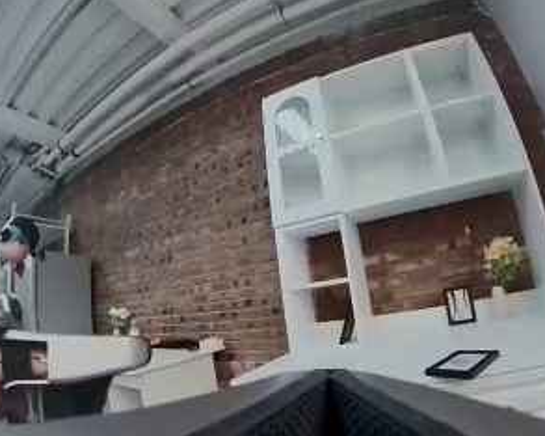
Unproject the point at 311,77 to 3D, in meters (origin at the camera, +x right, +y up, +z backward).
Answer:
(0.207, 0.833, -1.564)

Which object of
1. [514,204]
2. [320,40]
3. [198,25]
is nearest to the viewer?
[514,204]

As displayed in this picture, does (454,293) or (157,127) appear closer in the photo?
(454,293)

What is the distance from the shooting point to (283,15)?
1417 millimetres

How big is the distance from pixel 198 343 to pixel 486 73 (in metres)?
1.86

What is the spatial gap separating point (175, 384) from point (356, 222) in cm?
108.5

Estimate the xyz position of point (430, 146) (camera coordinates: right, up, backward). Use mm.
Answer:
(575, 275, -919)

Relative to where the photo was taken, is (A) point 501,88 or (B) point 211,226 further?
(B) point 211,226

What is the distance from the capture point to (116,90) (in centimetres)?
188.9

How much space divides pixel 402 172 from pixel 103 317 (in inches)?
97.56

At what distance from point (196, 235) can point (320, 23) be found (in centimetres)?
148.5

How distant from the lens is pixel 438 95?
42.75 inches

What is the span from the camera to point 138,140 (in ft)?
7.74

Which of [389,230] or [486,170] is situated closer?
[486,170]

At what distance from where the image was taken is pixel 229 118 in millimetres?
1826

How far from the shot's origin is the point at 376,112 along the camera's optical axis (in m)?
1.21

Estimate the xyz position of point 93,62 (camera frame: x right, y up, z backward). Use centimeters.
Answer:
(-147.8, 123.6, -202.1)

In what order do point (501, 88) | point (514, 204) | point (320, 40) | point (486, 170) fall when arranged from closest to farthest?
point (486, 170) → point (514, 204) → point (501, 88) → point (320, 40)

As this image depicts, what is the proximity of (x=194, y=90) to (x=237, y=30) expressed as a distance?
0.62 metres

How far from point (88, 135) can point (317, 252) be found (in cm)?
235.0

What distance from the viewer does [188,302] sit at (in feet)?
5.57

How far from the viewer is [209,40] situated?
165.7 cm

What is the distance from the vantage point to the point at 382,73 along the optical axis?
43.12 inches
